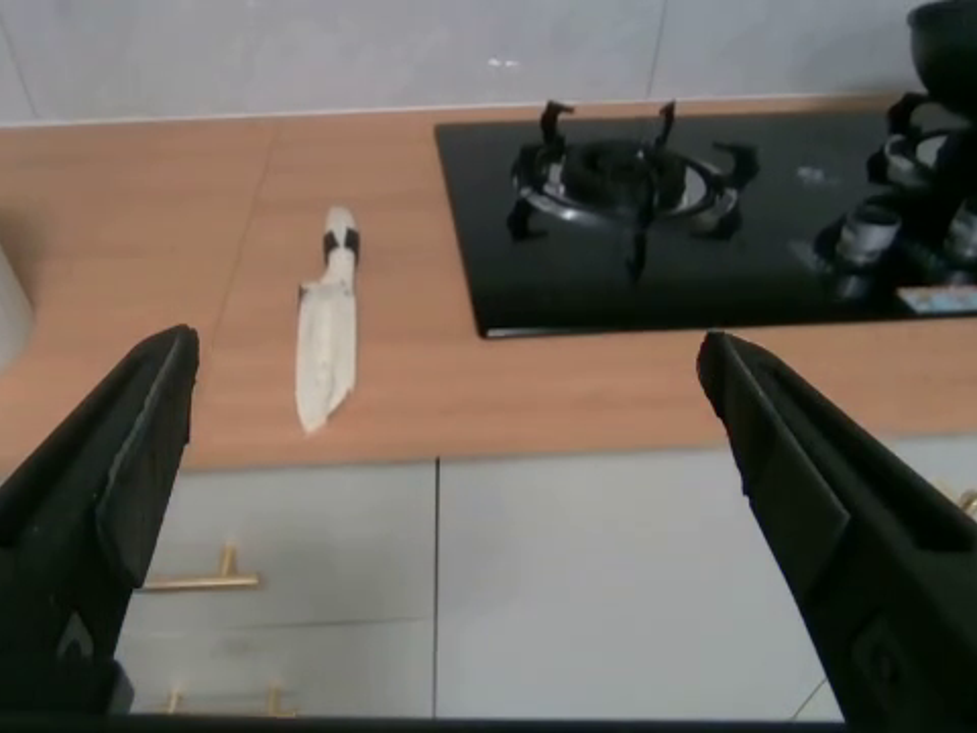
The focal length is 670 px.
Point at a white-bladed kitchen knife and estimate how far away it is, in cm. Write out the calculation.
Location: (328, 298)
Opposite edges: (299, 319), (354, 321)
Size in the image = sqrt((354 - 299)^2 + (321 - 319)^2) = 55 px
Actual size: about 4.0 cm
Distance from the camera = focal length * actual size / size in the image = 670 * 4.0 / 55 = 48.7 cm
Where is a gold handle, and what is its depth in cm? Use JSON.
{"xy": [228, 581], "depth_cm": 49.0}
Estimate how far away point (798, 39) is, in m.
0.814
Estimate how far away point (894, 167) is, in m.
0.674
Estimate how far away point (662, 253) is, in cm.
55.8
